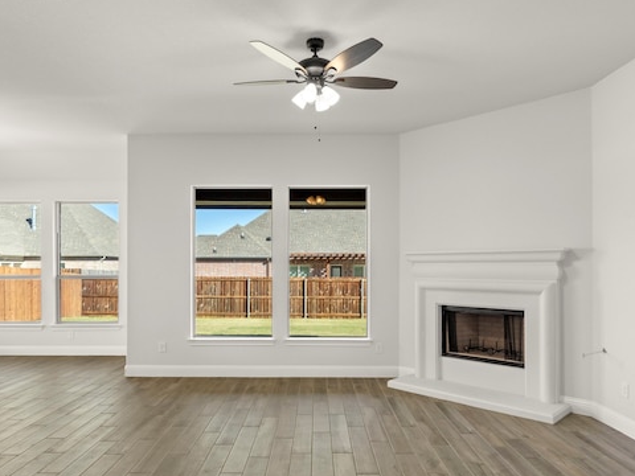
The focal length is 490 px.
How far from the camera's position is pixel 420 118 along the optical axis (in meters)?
5.31

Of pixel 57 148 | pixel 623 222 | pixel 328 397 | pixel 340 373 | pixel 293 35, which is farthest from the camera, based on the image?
pixel 57 148

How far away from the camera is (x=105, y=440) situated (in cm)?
370

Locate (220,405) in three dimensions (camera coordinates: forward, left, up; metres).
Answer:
(4.62, 0.92, -1.59)

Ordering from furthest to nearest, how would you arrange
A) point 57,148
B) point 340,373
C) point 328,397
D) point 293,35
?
1. point 57,148
2. point 340,373
3. point 328,397
4. point 293,35

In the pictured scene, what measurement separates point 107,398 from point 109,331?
255 cm

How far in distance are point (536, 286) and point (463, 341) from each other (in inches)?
42.5

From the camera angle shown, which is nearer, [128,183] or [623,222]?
[623,222]

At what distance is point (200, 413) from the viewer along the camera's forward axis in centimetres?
437

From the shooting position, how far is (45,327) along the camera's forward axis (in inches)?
283

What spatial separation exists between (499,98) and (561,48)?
108 cm

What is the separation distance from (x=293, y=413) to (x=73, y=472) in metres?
1.85

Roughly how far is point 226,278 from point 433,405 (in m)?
2.85

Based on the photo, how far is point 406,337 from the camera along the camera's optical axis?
225 inches

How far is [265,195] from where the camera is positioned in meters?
6.06

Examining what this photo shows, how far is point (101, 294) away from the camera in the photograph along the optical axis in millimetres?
7268

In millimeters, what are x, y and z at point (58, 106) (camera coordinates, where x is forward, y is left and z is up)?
(4911, 2572, 1306)

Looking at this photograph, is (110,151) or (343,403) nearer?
(343,403)

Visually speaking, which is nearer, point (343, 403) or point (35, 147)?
point (343, 403)

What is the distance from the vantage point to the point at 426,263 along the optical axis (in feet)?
17.8

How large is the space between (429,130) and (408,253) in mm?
1409

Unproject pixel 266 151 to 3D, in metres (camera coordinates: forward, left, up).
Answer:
(5.94, 0.61, 1.04)

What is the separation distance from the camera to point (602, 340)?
425 centimetres
